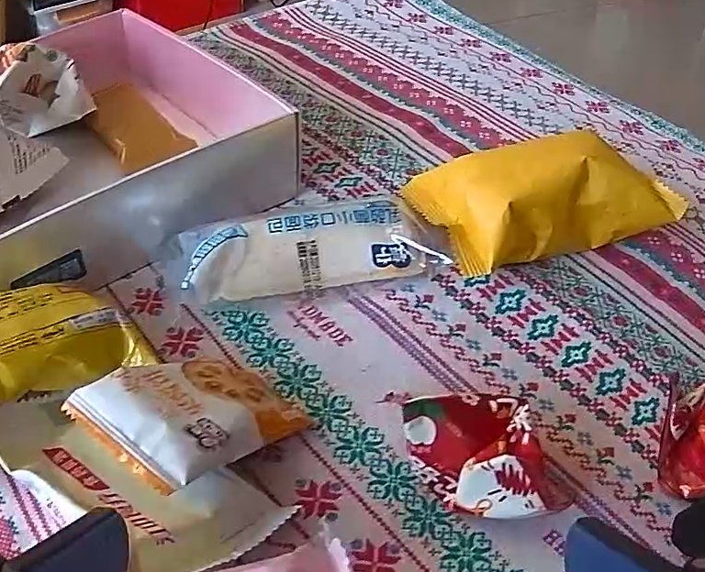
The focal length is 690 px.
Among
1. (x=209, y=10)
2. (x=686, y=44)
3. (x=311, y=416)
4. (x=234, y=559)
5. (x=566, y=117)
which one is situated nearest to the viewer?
(x=234, y=559)

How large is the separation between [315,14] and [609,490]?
1.405 feet

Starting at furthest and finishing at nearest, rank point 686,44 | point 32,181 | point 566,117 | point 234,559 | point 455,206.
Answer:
point 686,44
point 566,117
point 32,181
point 455,206
point 234,559

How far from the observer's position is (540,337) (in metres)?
0.27

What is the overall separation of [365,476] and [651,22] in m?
1.74

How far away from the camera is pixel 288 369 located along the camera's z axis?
248 millimetres

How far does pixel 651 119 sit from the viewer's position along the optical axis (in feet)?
1.36

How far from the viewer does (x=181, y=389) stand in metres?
0.20

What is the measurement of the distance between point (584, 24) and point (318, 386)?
1.54m

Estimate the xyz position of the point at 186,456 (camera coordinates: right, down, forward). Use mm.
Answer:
(-45, 46, 177)

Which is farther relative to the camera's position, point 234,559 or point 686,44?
point 686,44

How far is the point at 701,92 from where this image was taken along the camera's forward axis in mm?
1301

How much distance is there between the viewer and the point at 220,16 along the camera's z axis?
130.9 cm

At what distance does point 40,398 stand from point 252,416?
7.1cm

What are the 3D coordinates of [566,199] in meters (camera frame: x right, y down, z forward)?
(0.090, -0.038, 0.279)

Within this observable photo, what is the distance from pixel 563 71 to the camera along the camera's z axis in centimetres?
46.4

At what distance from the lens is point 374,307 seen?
27.4 cm

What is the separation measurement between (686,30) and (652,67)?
36.7 centimetres

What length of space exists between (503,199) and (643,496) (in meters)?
0.13

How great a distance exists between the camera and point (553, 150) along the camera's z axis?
0.29 m

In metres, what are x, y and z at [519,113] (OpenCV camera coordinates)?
(0.102, -0.108, 0.406)

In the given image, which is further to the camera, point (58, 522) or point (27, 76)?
point (27, 76)

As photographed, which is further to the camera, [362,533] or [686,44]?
[686,44]
